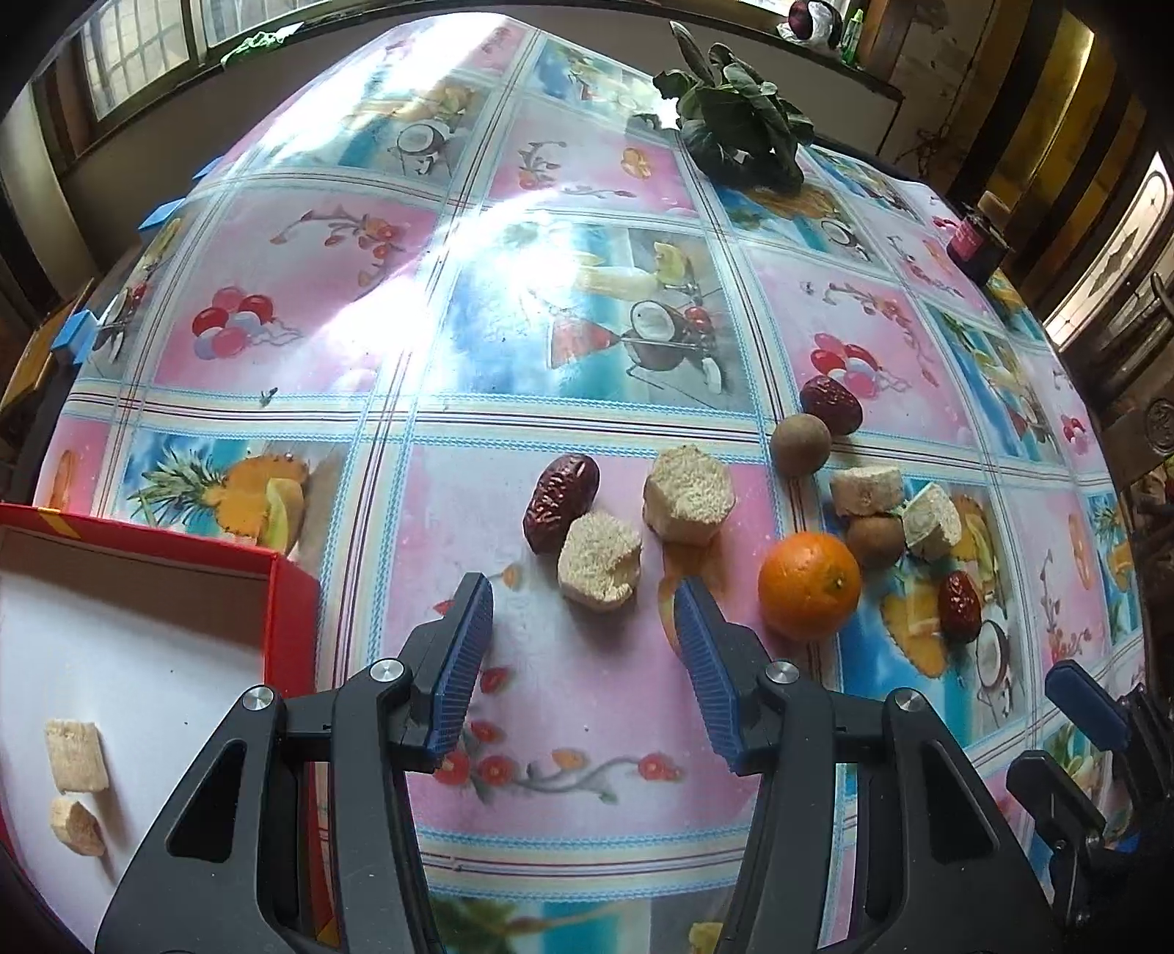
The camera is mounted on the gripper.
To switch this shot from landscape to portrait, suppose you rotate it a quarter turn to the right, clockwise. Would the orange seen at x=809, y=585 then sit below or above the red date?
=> below
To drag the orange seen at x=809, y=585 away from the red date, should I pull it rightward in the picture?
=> yes
